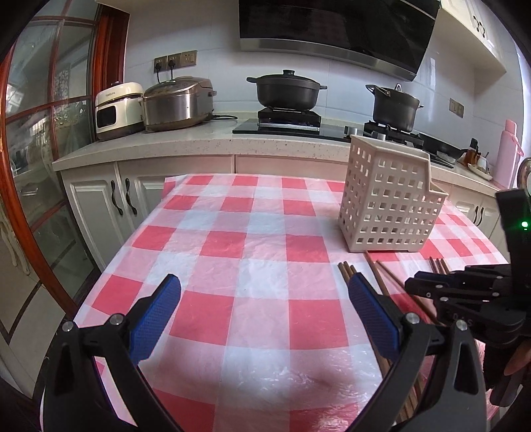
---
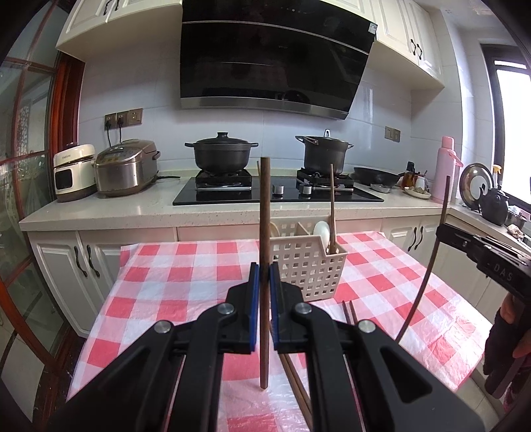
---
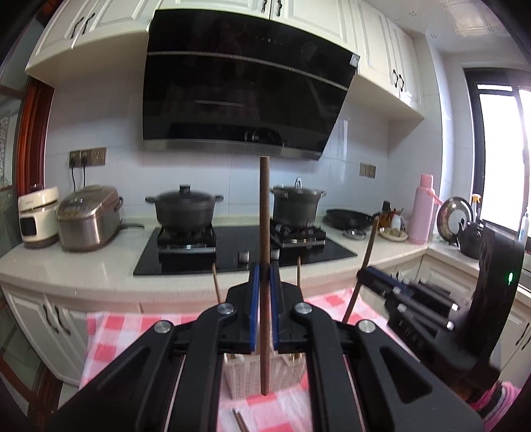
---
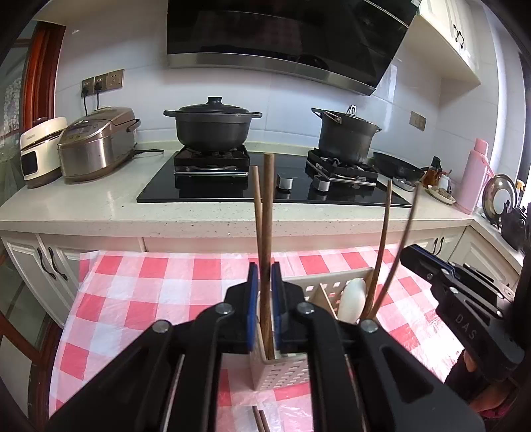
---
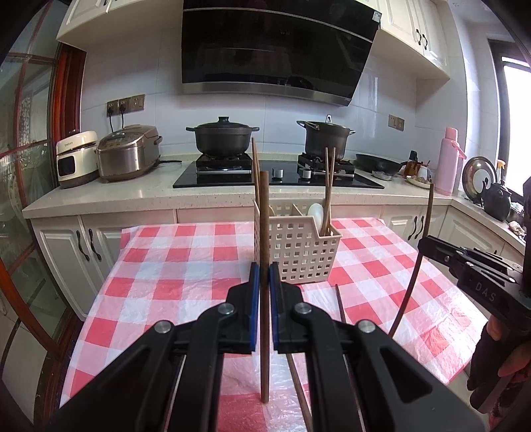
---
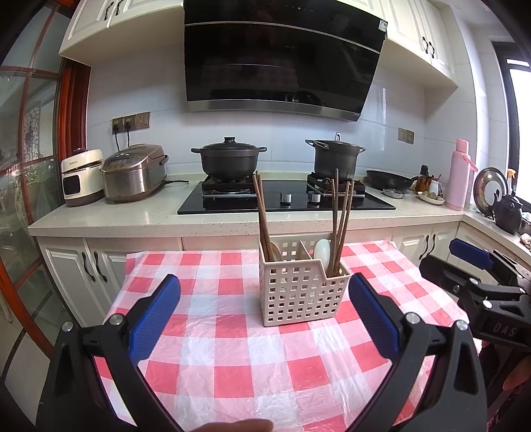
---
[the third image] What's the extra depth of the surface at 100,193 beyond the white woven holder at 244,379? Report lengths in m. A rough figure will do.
about 0.36 metres
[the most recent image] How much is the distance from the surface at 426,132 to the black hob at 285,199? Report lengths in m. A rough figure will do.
about 1.40 metres
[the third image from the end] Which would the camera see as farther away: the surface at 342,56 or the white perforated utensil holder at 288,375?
the surface at 342,56
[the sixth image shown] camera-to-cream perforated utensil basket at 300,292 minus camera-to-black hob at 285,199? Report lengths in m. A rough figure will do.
about -0.36 metres
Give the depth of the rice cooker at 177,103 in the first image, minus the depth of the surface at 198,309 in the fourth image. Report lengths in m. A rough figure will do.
0.29 metres
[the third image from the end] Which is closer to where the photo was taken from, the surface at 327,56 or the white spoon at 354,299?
the white spoon at 354,299
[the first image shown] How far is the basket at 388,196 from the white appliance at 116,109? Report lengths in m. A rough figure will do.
about 0.93 metres
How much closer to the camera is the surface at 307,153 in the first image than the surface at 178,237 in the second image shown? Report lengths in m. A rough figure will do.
0.11 metres
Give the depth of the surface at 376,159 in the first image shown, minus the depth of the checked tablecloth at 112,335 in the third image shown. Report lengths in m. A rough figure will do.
-0.16 metres
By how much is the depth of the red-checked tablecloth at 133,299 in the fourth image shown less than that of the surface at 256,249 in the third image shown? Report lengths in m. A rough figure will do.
0.47 metres
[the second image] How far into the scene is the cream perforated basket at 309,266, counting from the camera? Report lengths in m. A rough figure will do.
about 0.33 metres
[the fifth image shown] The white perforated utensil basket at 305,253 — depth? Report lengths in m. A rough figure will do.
about 0.35 metres
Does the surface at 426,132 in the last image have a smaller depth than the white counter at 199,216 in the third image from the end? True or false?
false
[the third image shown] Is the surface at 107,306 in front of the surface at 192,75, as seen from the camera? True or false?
true
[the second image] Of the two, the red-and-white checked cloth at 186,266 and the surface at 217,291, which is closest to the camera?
the surface at 217,291
